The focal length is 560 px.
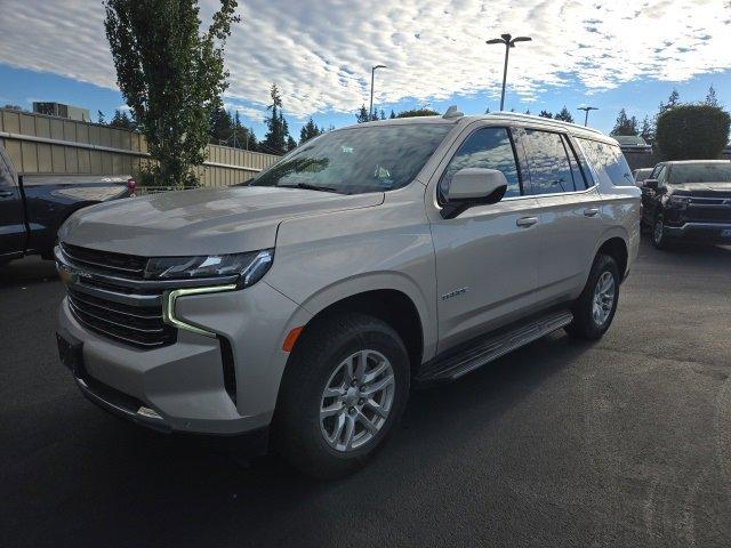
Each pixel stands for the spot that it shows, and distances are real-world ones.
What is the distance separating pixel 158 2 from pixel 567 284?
12886 millimetres

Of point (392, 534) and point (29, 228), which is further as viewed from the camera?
point (29, 228)

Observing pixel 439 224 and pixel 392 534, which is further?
pixel 439 224

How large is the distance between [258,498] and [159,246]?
1303 millimetres

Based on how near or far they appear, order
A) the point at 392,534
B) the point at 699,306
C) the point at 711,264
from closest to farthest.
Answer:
the point at 392,534, the point at 699,306, the point at 711,264

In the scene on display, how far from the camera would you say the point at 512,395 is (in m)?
3.97

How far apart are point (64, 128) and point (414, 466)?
14.1 meters

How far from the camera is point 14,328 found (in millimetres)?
5234

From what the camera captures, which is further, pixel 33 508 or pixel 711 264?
pixel 711 264

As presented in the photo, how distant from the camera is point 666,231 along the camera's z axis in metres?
11.2

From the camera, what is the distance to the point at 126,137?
16.0 meters

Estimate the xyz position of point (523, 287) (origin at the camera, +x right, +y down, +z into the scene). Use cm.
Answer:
(111, 9, 394)

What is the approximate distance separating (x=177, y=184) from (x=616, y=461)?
1444cm

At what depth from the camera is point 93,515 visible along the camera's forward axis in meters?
2.52

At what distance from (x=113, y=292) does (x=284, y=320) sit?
0.78m

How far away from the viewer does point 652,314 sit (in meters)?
6.35

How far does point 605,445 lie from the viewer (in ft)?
10.8

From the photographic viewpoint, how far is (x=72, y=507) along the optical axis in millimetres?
2576

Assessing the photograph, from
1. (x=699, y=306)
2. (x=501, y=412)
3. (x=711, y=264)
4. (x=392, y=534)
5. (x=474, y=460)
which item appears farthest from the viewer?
(x=711, y=264)

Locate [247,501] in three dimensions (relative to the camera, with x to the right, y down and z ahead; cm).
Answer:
(-56, 109, 267)

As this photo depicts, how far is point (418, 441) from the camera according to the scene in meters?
3.28

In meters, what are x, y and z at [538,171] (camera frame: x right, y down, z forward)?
(1.31, -0.77, 4.23)

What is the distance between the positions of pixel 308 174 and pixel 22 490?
2.37 meters
